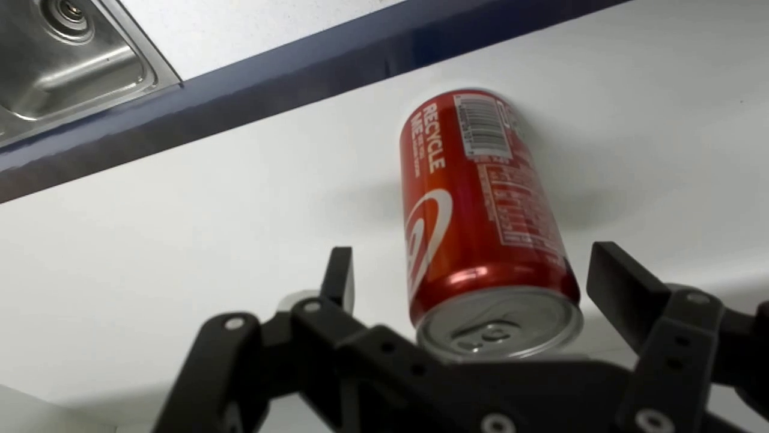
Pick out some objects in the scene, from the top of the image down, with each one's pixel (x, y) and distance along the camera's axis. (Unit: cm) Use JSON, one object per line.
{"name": "stainless steel sink", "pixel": [62, 61], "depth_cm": 99.0}
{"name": "red soda can", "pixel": [491, 277], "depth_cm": 12.6}

